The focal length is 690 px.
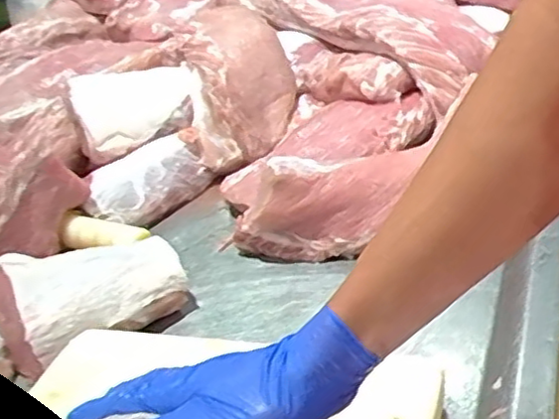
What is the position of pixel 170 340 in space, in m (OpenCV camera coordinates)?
(-0.089, 0.106, 0.566)

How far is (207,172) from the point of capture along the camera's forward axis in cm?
82.5

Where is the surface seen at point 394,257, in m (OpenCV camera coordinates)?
(0.057, 0.024, 0.343)

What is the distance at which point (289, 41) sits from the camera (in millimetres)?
907

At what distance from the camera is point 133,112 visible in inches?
32.97

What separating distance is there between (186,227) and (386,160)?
23.8 centimetres

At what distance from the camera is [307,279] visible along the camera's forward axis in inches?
25.25

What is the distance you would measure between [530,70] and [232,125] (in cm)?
54.3

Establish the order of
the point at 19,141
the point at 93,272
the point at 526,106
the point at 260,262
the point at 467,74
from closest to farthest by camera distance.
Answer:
1. the point at 526,106
2. the point at 93,272
3. the point at 260,262
4. the point at 467,74
5. the point at 19,141

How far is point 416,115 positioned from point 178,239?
0.30m

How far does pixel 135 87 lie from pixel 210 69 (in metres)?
0.12

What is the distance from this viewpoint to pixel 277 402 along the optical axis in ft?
1.15

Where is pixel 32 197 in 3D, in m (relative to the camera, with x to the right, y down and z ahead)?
(-0.247, -0.012, 0.697)

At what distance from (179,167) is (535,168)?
54.0 centimetres

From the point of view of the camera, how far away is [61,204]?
2.386 ft

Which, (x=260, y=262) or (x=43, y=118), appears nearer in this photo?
(x=260, y=262)

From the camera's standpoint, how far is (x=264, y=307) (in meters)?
0.62

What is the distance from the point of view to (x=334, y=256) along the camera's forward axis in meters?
0.66

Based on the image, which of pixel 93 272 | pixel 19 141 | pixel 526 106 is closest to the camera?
pixel 526 106

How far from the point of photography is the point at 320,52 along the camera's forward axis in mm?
885

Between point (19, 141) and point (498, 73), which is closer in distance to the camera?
point (498, 73)

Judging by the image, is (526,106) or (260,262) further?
(260,262)

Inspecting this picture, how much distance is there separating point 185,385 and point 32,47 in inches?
34.76
